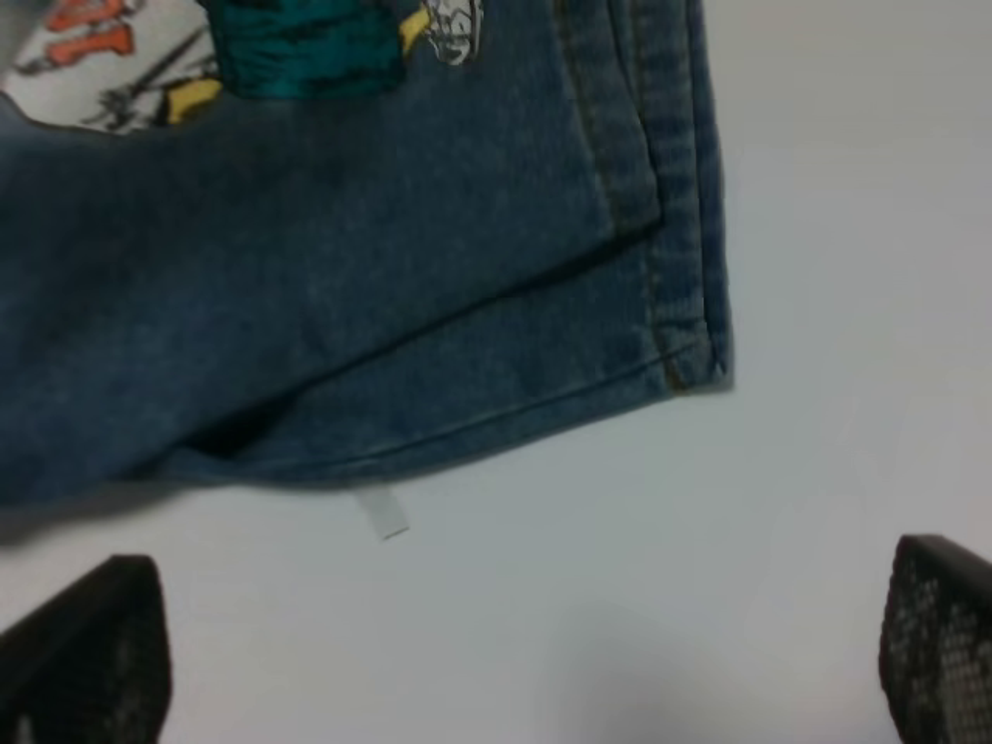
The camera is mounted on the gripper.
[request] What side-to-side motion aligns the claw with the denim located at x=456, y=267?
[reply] Left 10 mm
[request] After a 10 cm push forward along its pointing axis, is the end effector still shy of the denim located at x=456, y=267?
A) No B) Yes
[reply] B) Yes
